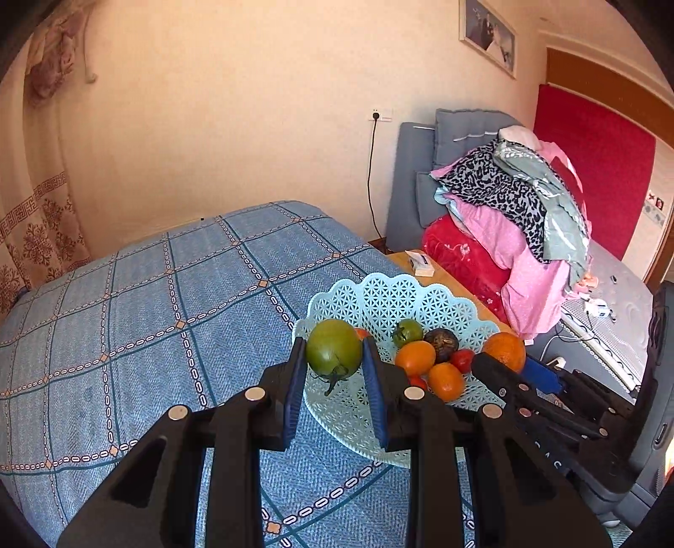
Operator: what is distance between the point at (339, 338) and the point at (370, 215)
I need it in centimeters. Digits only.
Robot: 155.8
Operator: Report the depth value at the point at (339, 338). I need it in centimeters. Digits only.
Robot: 11.1
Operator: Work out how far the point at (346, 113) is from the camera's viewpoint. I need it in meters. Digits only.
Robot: 1.113
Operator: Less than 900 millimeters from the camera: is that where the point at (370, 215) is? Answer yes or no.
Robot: No.
